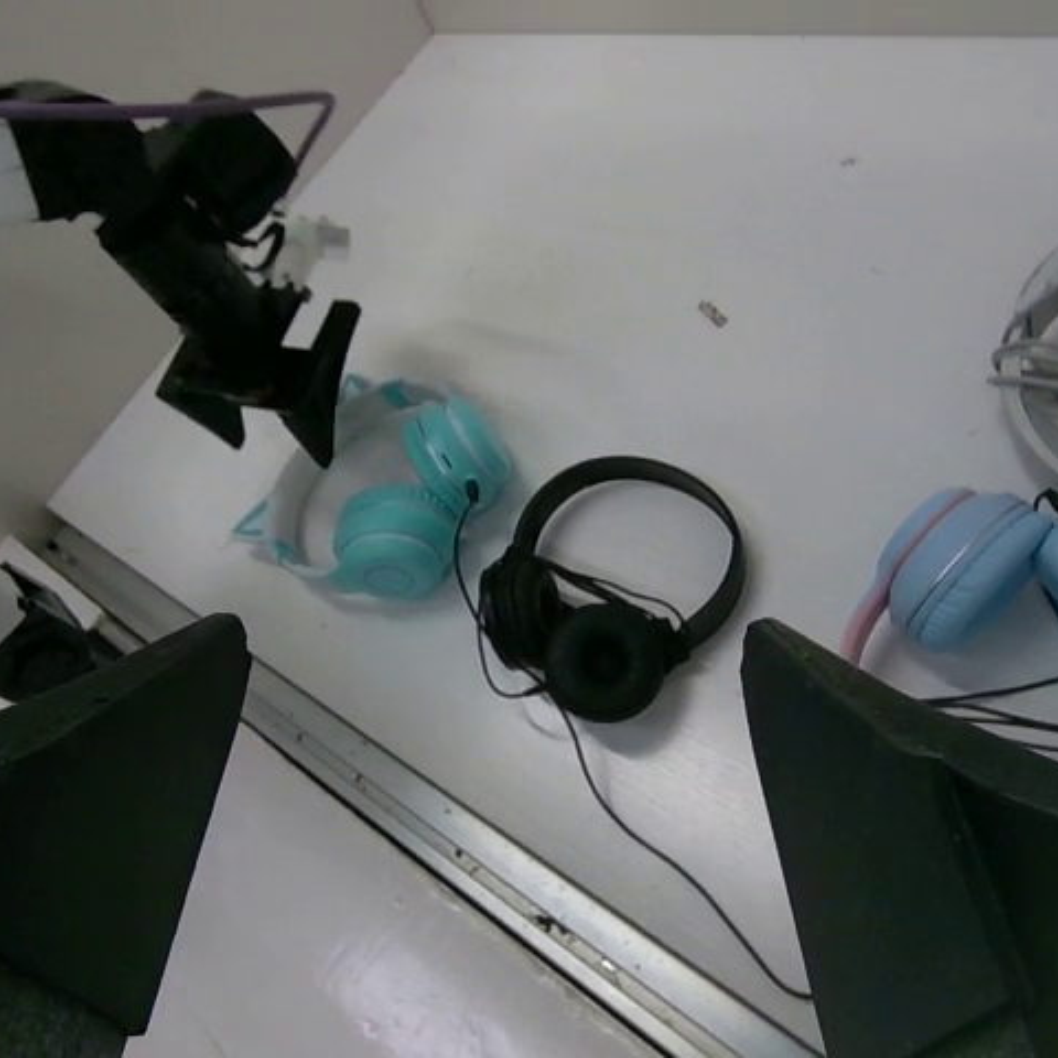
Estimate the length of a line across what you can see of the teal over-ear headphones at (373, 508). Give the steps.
True span ~ 15.3 cm
Opposite edges: (324, 583), (448, 398)
Span in pixels = sqrt((448 - 324)**2 + (583 - 398)**2) = 223 px
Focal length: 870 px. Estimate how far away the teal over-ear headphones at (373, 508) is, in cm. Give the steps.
Distance = focal length * true span / span in pixels = 870 * 15.3 / 223 = 59.7 cm
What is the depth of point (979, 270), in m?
0.56
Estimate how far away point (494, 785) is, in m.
0.52
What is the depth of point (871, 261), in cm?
60.2
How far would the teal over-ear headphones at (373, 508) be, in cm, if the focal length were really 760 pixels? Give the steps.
Distance = focal length * true span / span in pixels = 760 * 15.3 / 223 = 52.1 cm
